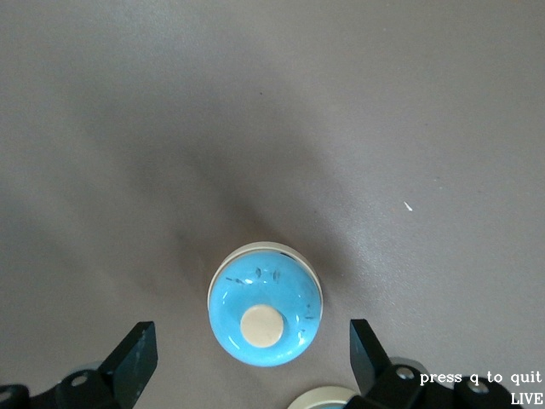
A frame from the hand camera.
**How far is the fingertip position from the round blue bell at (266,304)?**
About 1.9 centimeters.

